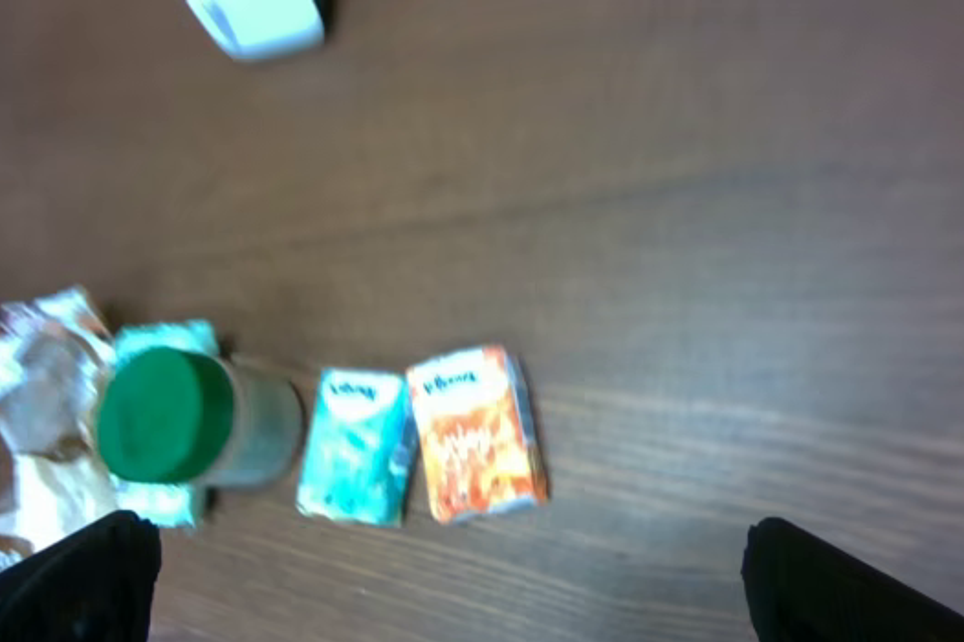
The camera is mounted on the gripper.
<question>How far forward along the gripper's pointing direction does the snack bag at (470, 395) sit relative to the gripper's fingertips? Reply in plain English.</question>
<answer>I'd say 173 millimeters.</answer>
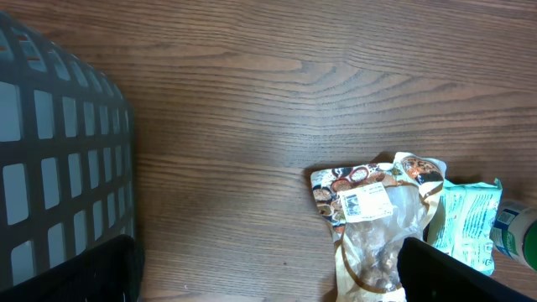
<question>How far forward along the gripper's pointing direction does the snack bag at (463, 221) sit relative to the gripper's fingertips? Reply in plain English.</question>
<answer>I'd say 170 millimeters.</answer>
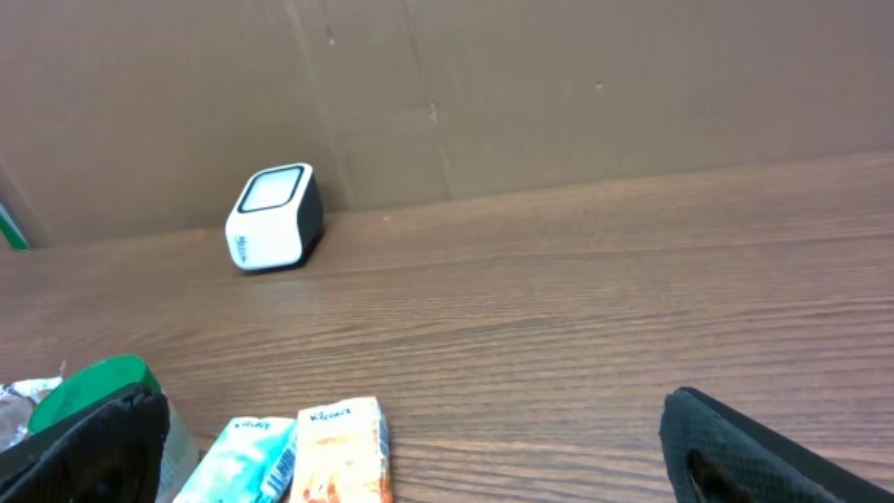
<question>How far forward along the gripper's pointing direction does the snack bag at (344, 454) sit relative to the gripper's fingertips? Reply in plain English.</question>
<answer>I'd say 135 millimeters.</answer>
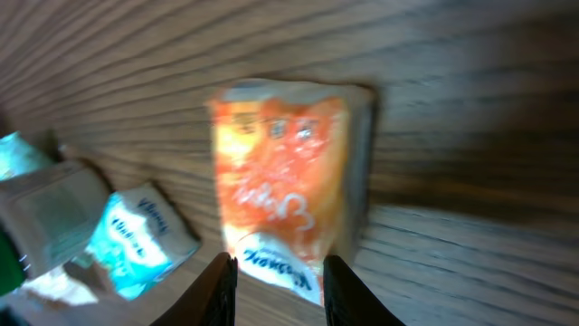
<question>How far forward along the gripper's pointing direction does the orange packet sit relative to the gripper's fingertips? Reply in plain English.</question>
<answer>I'd say 11 millimeters.</answer>
